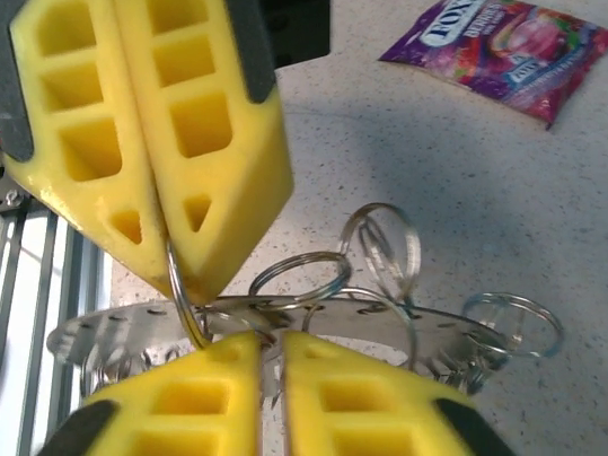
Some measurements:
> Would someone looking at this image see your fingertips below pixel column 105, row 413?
No.
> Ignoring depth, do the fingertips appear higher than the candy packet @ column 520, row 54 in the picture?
No.
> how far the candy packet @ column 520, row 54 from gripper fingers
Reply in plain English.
My estimate: 0.395 meters.
